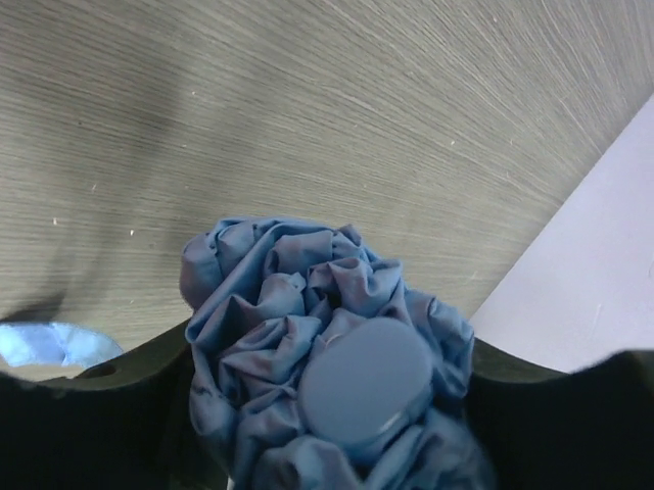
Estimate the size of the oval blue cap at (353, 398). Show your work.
Real size ~ 2.6 cm
Endpoints: (314, 433), (421, 339)
Apparent size = sqrt((421 - 314)**2 + (433 - 339)**2) = 142 px
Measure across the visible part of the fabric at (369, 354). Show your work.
Real size ~ 5.9 cm
Endpoints: (193, 354), (471, 354)
Apparent size = 471 - 193 = 278 px
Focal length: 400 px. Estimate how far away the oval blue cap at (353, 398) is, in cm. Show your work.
Distance = focal length * real size / apparent size = 400 * 2.6 / 142 = 7.3 cm
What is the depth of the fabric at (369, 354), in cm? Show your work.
Distance = focal length * real size / apparent size = 400 * 5.9 / 278 = 8.5 cm
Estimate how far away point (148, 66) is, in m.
0.164
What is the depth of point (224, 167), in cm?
21.5
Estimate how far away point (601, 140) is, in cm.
52.8
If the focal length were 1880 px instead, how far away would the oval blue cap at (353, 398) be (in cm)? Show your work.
Distance = focal length * real size / apparent size = 1880 * 2.6 / 142 = 34.4 cm
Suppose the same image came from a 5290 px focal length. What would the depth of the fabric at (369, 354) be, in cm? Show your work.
Distance = focal length * real size / apparent size = 5290 * 5.9 / 278 = 112.3 cm
